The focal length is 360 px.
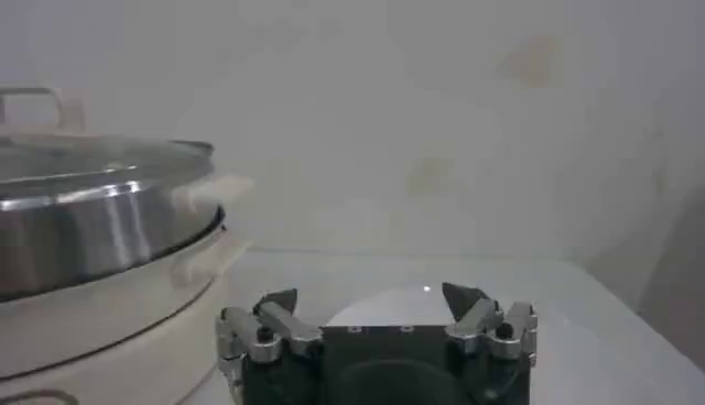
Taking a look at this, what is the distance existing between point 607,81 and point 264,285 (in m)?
0.606

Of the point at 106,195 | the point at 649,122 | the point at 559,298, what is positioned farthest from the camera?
the point at 649,122

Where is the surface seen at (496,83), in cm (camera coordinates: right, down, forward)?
(21.9, -19.3, 55.3)

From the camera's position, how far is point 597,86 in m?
0.542

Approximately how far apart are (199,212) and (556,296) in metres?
0.480

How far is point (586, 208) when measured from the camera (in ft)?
1.970

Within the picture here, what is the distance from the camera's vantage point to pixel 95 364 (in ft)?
0.879

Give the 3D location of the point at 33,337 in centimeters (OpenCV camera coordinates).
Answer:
(-21.8, 8.8, 24.1)

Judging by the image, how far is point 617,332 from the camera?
432mm

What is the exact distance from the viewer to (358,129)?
0.595m

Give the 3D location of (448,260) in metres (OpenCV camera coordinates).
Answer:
(0.163, 0.091, 0.623)

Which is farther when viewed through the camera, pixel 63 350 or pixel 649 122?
pixel 649 122

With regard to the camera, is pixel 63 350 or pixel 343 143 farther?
pixel 343 143

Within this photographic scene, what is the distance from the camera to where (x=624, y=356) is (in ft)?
1.289

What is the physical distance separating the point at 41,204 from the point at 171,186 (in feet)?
0.271

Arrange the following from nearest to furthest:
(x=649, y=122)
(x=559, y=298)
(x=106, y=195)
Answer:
1. (x=106, y=195)
2. (x=559, y=298)
3. (x=649, y=122)

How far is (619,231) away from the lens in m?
0.608

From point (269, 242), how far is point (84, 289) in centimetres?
42.4

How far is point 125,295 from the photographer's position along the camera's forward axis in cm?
27.1

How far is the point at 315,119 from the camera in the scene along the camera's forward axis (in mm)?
597

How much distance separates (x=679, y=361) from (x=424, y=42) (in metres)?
0.511

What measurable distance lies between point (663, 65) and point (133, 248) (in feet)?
2.352

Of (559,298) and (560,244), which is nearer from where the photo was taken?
(559,298)
